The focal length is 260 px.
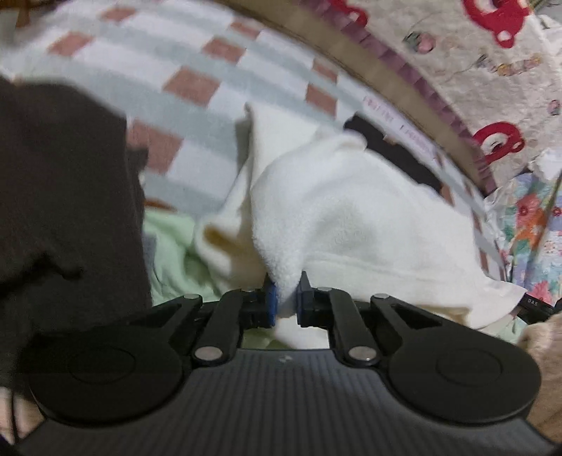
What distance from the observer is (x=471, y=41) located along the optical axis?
0.428 metres

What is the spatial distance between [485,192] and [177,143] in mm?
1063

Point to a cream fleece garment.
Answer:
[351,218]

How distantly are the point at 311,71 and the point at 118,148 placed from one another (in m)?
0.462

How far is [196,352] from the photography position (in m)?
0.060

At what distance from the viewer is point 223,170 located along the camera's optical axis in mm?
292

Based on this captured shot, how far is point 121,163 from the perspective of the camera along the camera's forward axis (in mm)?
150

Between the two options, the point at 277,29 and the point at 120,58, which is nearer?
the point at 120,58

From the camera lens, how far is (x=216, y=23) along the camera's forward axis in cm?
42.0

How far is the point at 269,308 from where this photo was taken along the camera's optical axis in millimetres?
100

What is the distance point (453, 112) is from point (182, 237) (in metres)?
0.782

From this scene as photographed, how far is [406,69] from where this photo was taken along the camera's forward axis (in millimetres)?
557

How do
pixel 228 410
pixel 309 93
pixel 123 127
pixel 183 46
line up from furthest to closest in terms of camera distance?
pixel 309 93, pixel 183 46, pixel 123 127, pixel 228 410

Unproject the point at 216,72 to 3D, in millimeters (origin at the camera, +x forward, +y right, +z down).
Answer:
(356, -103, -219)

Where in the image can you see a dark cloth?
[63,196]

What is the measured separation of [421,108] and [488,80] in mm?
238

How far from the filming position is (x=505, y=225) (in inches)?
29.34

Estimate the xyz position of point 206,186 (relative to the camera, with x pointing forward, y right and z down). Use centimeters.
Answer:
(27.3, -8.3, -3.0)

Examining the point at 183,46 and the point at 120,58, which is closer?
the point at 120,58
